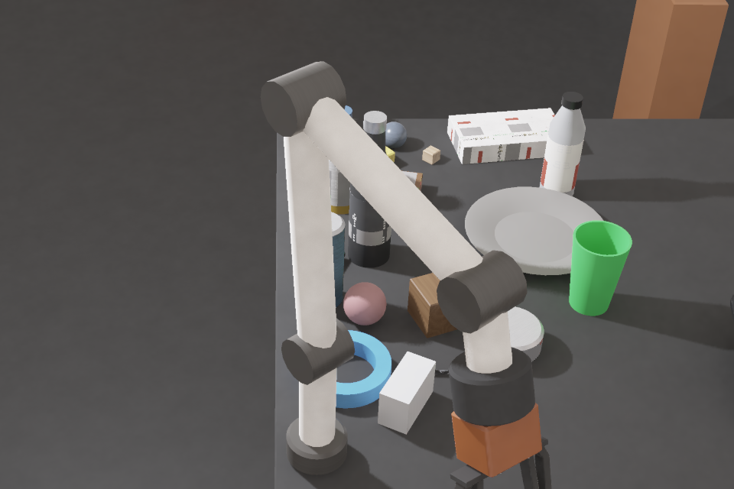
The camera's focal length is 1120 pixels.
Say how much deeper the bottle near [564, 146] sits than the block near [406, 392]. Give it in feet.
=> Roughly 1.1 ft.
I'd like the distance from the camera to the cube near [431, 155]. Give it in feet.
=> Roughly 5.8 ft.
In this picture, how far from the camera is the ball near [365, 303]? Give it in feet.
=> Roughly 4.8 ft.
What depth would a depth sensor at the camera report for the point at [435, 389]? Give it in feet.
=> Roughly 4.6 ft.
